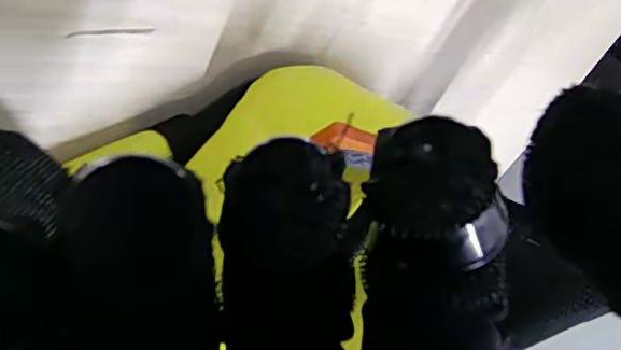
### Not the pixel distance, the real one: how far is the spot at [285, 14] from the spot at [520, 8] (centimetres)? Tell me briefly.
The estimated distance from the spot at [520, 8] to the spot at [285, 14] is 22.6 centimetres.

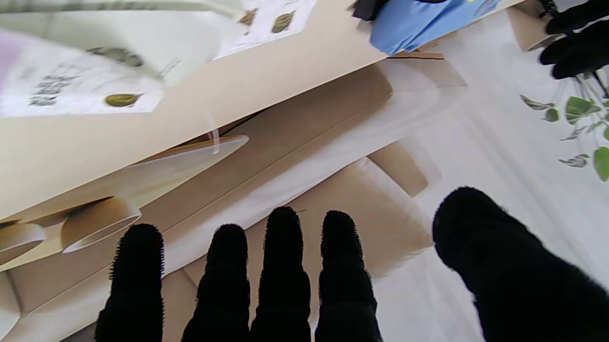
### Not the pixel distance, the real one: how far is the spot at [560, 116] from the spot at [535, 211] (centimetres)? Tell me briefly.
The estimated distance from the spot at [535, 211] to the spot at [560, 116] is 33.3 centimetres.

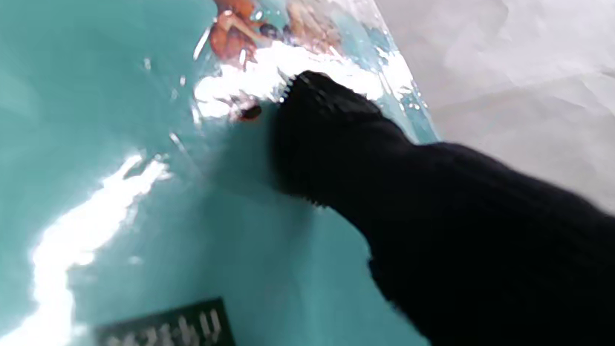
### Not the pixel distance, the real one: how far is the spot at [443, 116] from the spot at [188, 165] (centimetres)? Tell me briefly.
The estimated distance from the spot at [188, 165] to the spot at [443, 116] is 56.8 centimetres.

